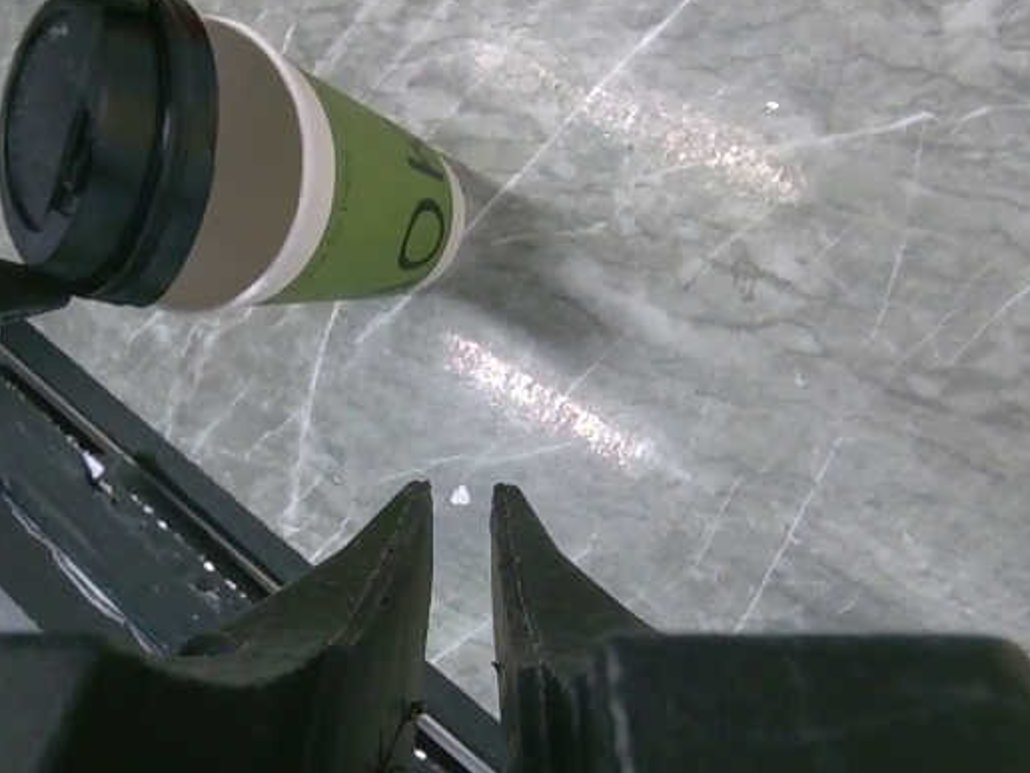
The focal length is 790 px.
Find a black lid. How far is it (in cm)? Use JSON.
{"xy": [108, 110], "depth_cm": 18.1}
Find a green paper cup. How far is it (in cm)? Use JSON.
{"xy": [336, 204], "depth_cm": 22.8}
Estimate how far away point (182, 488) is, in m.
0.416
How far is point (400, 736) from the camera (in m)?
0.099
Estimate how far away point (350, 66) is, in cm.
33.4
